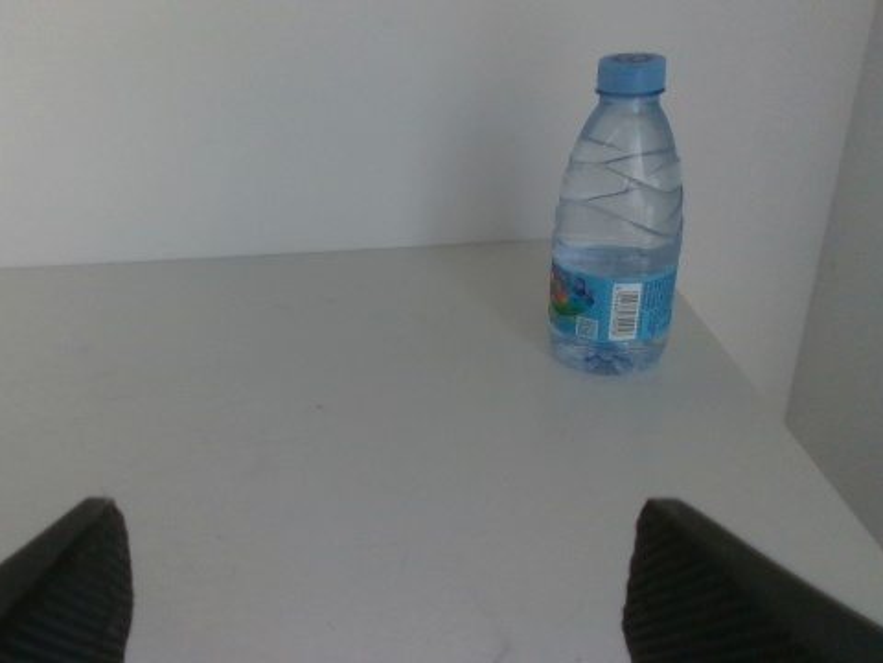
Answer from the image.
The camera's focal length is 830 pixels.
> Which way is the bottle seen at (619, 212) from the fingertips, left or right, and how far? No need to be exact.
13cm to the right
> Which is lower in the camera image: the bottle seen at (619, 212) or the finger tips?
the finger tips
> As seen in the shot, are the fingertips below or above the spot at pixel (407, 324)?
below
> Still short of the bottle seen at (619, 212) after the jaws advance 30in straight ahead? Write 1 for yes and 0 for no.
0
